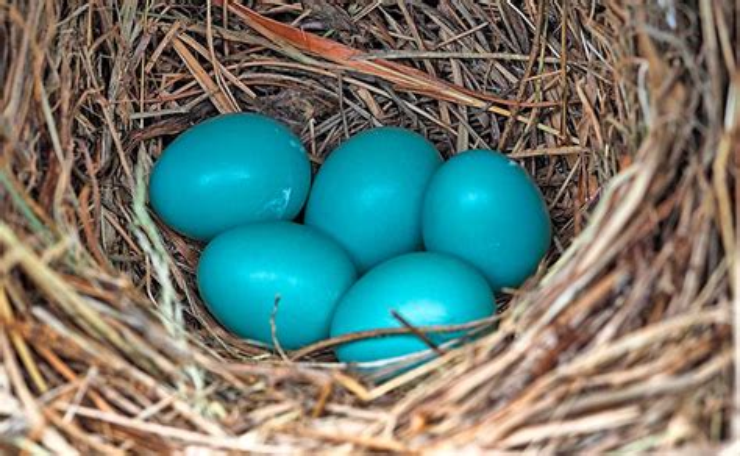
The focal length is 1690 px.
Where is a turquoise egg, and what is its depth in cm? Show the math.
Pixel: (230, 175)
Endpoints: (150, 194), (306, 158)
Apparent size = √((306 - 150)² + (194 - 158)²) = 160 px
Actual size ≈ 2.1 cm
Depth = focal length · actual size / apparent size = 1690 · 2.1 / 160 = 22.2 cm
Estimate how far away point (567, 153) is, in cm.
22.9
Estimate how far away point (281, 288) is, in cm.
21.1
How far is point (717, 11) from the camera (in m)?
0.186
